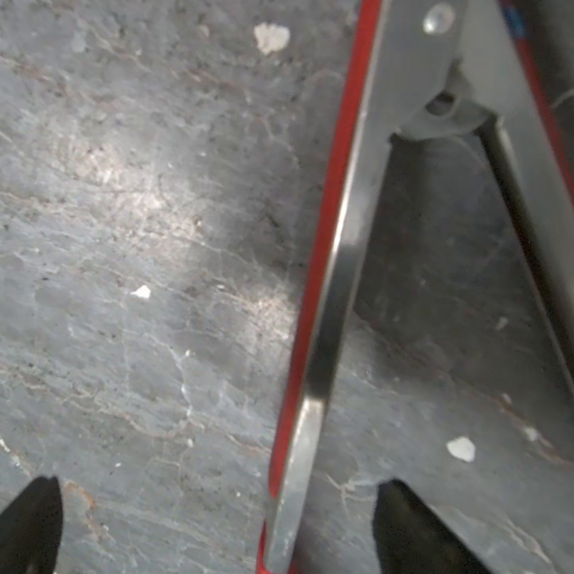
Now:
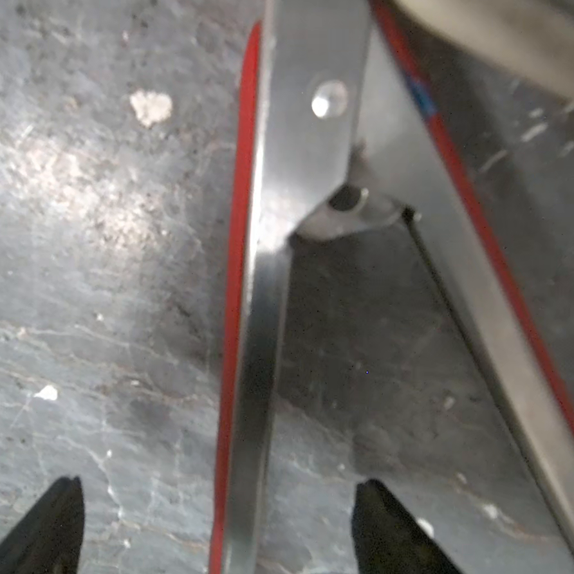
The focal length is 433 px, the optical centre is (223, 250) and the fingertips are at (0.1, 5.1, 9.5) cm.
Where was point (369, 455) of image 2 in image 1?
[423, 369]
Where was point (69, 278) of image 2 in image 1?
[178, 185]
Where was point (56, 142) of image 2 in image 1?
[186, 65]
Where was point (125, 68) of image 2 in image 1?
[255, 3]
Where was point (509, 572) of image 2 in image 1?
[542, 497]
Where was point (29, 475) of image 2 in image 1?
[113, 370]
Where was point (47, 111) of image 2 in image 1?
[184, 37]
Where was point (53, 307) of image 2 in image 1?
[160, 211]
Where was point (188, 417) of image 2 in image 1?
[264, 323]
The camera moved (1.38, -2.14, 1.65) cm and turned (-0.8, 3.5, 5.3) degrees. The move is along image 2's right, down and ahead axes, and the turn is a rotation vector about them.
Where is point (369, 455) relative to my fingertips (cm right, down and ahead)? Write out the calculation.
Same point in image 1: (423, 369)
Lens distortion: small
Without the rotation = (423, 369) rotated by (0.8, -3.5, -5.3) degrees = (401, 342)
Parallax in y = 342 - 455 = -113 px
Pixels from centre = 342 - 250 = 92 px
Depth = (focal length · move down - pixels from centre · move ahead) / parallax = (433 · (-2.14) - 92 · 1.65) / (-113) = (-926.62 - 151.8) / (-113) = -1078.42 / (-113) = 9.5 cm
Right of the camera ≈ 3.2 cm
Down from the camera ≈ 4.2 cm
From the fingertips = (right, down, depth) - fingertips = (3.2, 4.2, 9.5) - (0.1, 5.1, 9.5) = (3.1, -0.9, 0.0) cm
If I closed now, would that point be between the fingertips? maybe
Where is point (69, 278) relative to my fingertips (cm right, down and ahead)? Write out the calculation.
Same point in image 1: (178, 185)
Lens distortion: small
Without the rotation = (178, 185) rotated by (0.8, -3.5, -5.3) degrees = (145, 184)
Parallax in y = 184 - 278 = -94 px
Pixels from centre = 184 - 250 = -66 px
Depth = (focal length · move down - pixels from centre · move ahead) / parallax = (433 · (-2.14) - (-66) · 1.65) / (-94) = (-926.62 - (-108.9)) / (-94) = -817.72 / (-94) = 8.7 cm
Right of the camera = (x - centre x) · depth / focal length = (69 - 223) · 8.7 / 433 = -3.1 cm
Down from the camera = (y - centre y) · depth / focal length = (278 - 250) · 8.7 / 433 = 0.6 cm
From the fingertips = (right, down, depth) - fingertips = (-3.1, 0.6, 8.7) - (0.1, 5.1, 9.5) = (-3.2, -4.5, -0.8) cm
If I closed now, would that point be between the fingertips? no
